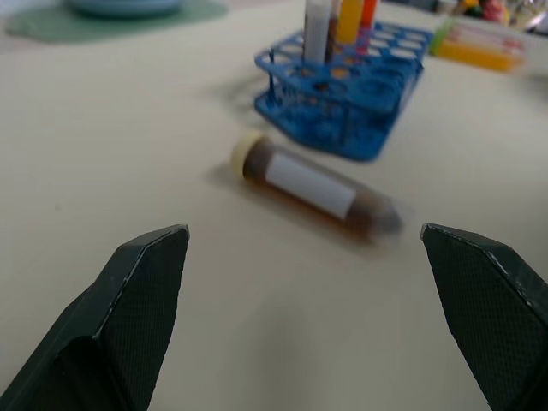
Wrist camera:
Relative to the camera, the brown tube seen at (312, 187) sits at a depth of 213 mm.
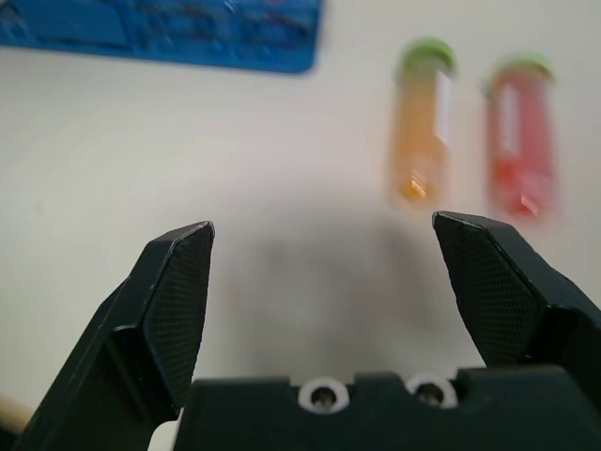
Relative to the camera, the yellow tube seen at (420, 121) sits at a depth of 189 mm.
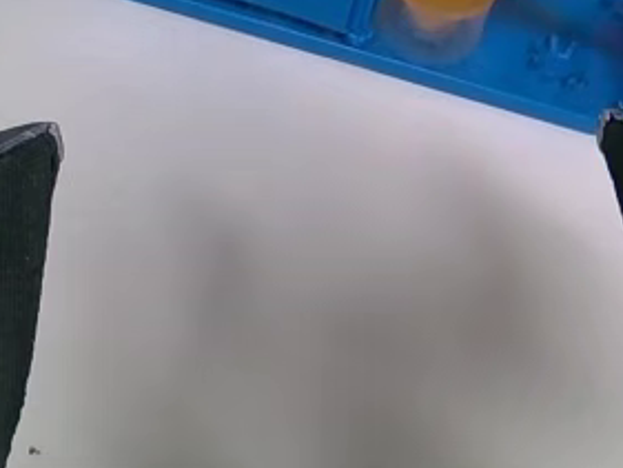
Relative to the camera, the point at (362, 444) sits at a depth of 168 mm.
